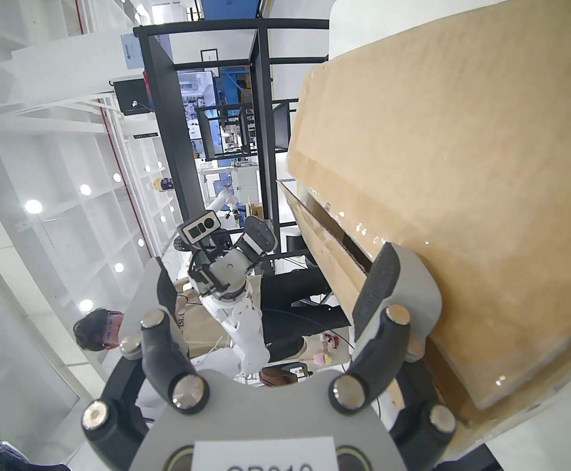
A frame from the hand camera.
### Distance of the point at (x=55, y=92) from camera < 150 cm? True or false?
false

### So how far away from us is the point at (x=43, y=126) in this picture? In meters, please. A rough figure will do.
Somewhere near 3.37 m.

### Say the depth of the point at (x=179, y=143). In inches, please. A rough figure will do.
The camera is 29 in from the point at (x=179, y=143).

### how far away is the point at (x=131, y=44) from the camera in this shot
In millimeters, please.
The camera is 2765 mm from the point at (x=131, y=44).

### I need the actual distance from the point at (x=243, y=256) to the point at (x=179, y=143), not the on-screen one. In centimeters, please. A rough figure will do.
Somewhere around 61 cm.

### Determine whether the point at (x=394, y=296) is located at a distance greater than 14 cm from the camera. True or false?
false

